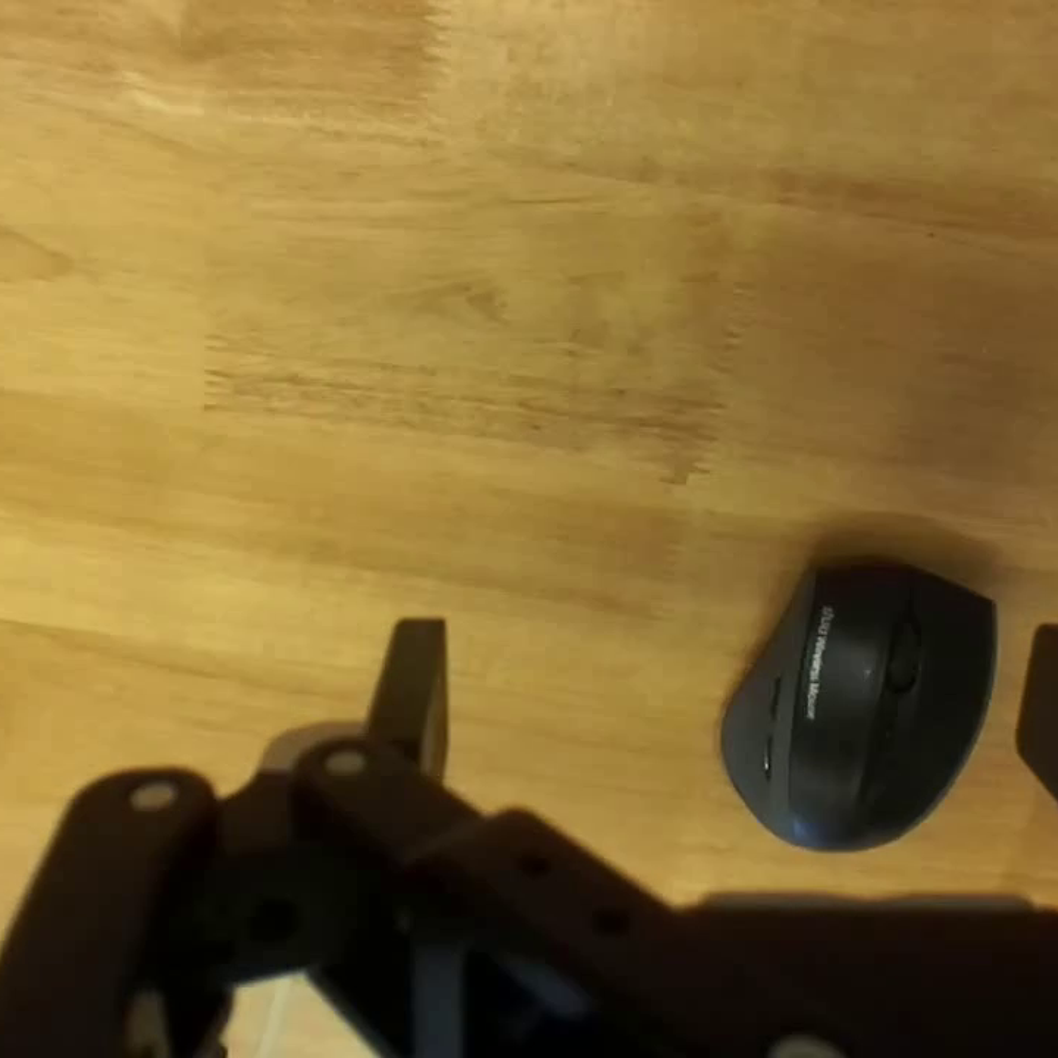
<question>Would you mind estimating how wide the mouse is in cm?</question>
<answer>6.6 cm</answer>
